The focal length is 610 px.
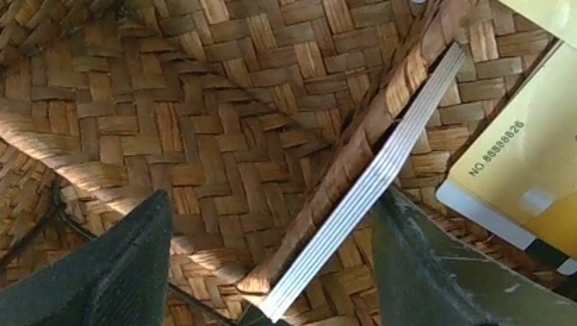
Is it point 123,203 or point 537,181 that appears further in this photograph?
point 537,181

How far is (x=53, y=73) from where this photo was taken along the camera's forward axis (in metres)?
0.187

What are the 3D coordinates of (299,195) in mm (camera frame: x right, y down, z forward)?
(3, 10, 193)

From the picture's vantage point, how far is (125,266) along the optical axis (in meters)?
0.100

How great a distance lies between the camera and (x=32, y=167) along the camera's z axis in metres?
0.243

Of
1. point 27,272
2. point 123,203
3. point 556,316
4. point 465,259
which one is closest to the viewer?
point 556,316

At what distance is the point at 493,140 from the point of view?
0.196 metres

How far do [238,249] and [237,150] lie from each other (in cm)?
4.2

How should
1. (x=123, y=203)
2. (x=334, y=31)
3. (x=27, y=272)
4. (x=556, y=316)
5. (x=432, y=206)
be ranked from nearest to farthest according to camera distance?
(x=556, y=316) < (x=123, y=203) < (x=334, y=31) < (x=432, y=206) < (x=27, y=272)

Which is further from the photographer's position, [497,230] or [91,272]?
[497,230]

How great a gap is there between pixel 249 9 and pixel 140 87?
4.5 cm

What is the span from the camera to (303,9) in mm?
197

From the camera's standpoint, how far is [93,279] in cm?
9.0

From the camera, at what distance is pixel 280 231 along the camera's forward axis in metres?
0.177

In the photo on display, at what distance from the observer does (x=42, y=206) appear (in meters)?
0.278

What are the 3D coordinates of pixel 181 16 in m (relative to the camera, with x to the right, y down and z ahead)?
(-0.039, -0.053, 0.215)

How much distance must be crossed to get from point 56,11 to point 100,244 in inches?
4.27

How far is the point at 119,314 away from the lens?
0.097 meters

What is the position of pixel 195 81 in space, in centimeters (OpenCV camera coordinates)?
(-3.3, -2.9, 21.1)

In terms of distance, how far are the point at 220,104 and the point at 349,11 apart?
5.5cm

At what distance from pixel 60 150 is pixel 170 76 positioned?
0.182 ft

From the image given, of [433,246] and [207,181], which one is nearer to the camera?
[433,246]

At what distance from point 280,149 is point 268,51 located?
0.035 m
